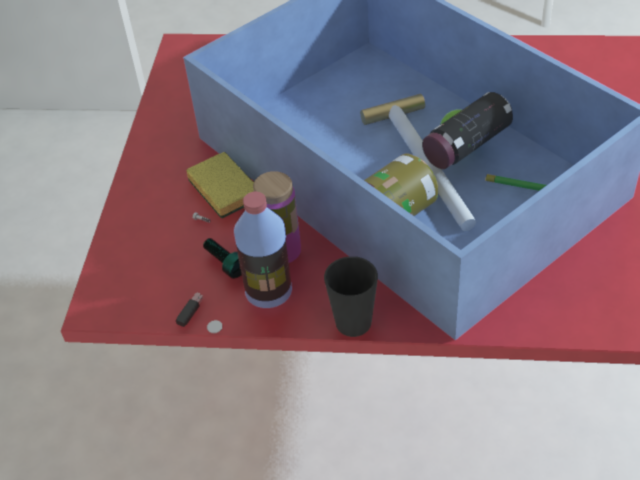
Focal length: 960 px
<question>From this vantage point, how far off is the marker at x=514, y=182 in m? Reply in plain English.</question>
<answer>The distance from the camera to the marker at x=514, y=182 is 1.51 metres.</answer>
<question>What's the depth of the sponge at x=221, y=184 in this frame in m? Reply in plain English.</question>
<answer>The z-distance from the camera to the sponge at x=221, y=184 is 1.53 metres.</answer>
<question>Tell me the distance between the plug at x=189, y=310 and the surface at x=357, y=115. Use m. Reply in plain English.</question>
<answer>Measured point to point, the plug at x=189, y=310 and the surface at x=357, y=115 are 0.50 metres apart.</answer>
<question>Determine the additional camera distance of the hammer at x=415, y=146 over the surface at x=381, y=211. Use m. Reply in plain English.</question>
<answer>How much farther the hammer at x=415, y=146 is than the surface at x=381, y=211 from the camera: 0.27 metres.</answer>
